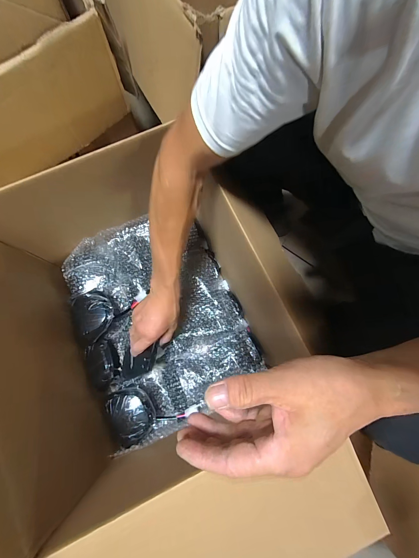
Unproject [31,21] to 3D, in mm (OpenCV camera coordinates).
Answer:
(-337, -489, 476)

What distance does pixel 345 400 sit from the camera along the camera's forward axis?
6.58 inches

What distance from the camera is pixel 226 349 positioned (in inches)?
24.82

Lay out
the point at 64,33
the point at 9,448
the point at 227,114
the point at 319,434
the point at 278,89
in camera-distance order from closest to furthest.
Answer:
the point at 319,434
the point at 278,89
the point at 227,114
the point at 9,448
the point at 64,33

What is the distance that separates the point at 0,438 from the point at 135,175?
506mm

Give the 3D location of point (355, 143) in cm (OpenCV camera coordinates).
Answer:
(15.2, -14.2, 26.1)

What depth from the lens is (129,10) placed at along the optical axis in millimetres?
503

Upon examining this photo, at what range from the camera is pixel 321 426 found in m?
0.164

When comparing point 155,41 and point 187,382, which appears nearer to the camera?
point 155,41

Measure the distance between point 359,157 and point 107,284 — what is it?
23.77 inches

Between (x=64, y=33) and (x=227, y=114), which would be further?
(x=64, y=33)

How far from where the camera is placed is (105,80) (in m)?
0.548

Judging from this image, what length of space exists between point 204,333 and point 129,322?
20.1 cm

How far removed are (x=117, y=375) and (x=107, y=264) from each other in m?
0.290

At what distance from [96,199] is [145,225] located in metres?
0.171

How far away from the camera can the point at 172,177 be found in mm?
350

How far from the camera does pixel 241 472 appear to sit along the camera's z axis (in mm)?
172

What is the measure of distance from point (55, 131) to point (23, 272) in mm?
313

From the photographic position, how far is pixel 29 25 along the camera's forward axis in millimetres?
480

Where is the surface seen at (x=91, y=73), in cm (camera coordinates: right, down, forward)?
(-24.4, -42.4, 51.7)

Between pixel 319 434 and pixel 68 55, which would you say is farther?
pixel 68 55

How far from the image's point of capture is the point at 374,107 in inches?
8.55

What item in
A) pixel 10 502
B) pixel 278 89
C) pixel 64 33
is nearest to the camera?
pixel 278 89
